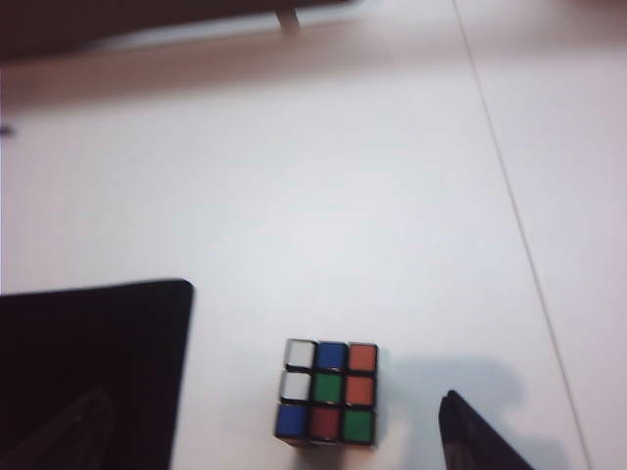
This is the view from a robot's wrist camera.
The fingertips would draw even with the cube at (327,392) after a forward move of 114 mm.
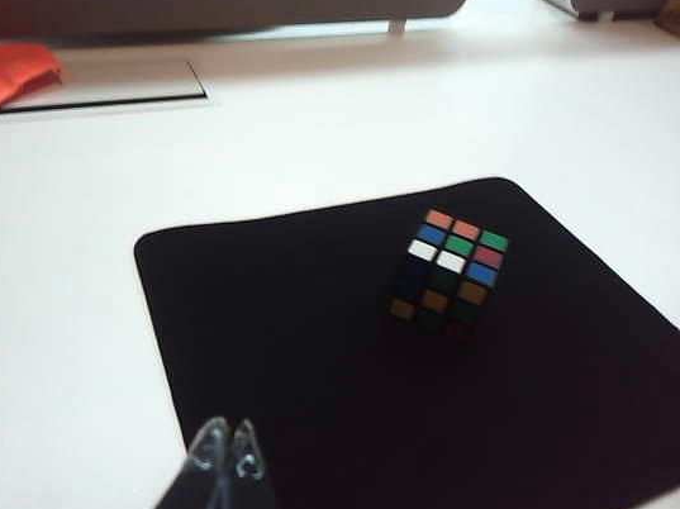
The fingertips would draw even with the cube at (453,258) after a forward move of 251 mm.
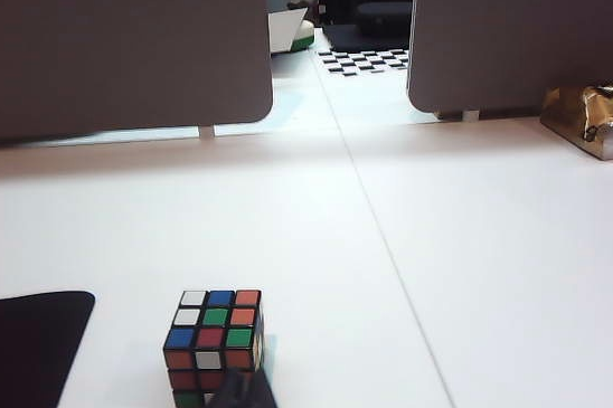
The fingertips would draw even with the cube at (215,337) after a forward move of 167 mm.
